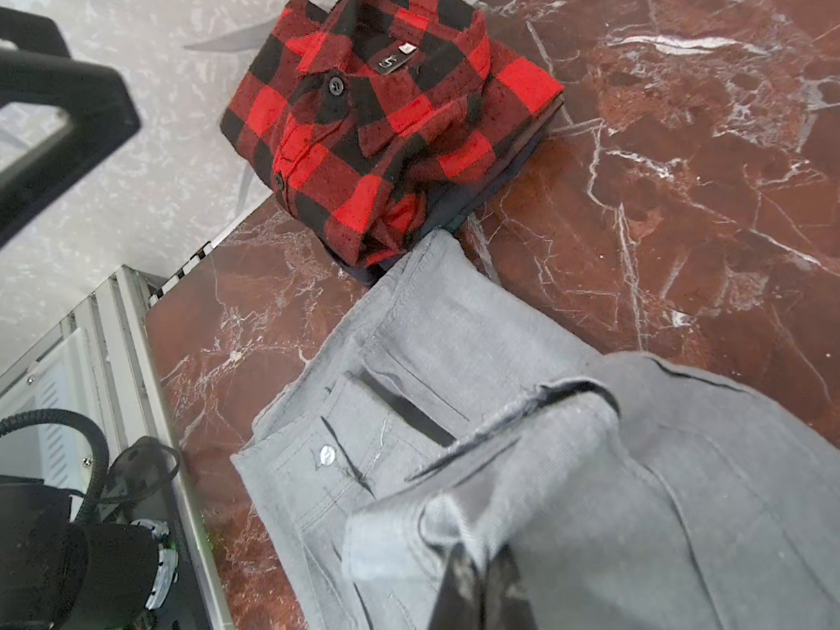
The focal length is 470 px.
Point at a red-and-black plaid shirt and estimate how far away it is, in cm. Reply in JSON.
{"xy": [383, 103], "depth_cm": 35.3}
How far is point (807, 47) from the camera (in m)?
0.341
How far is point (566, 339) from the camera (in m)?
0.306
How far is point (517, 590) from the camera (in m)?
0.077
